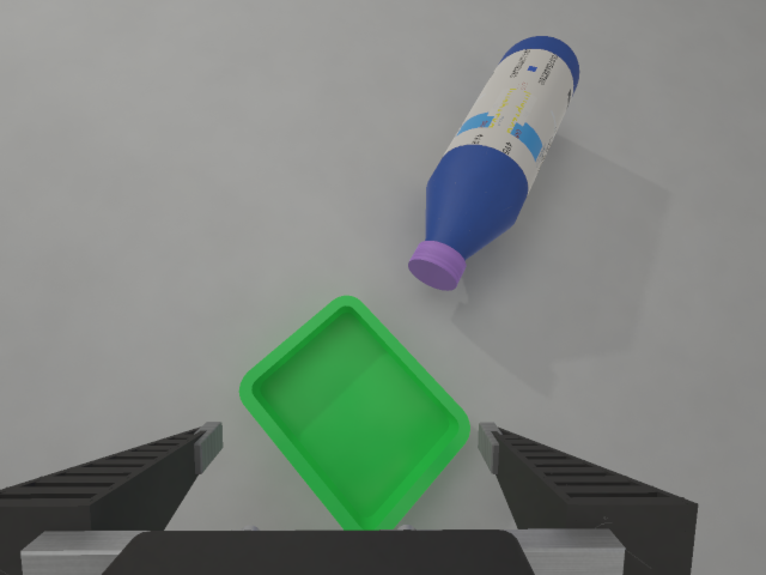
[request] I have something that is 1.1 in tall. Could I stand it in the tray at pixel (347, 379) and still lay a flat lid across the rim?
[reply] No
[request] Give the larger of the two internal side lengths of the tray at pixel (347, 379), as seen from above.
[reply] ~3.5 in
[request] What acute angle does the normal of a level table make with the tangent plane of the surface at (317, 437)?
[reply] ~90°
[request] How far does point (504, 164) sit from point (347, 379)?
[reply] ~5.8 in
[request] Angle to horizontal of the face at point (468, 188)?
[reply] ~28°
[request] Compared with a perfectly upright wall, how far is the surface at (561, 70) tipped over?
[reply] ~68°
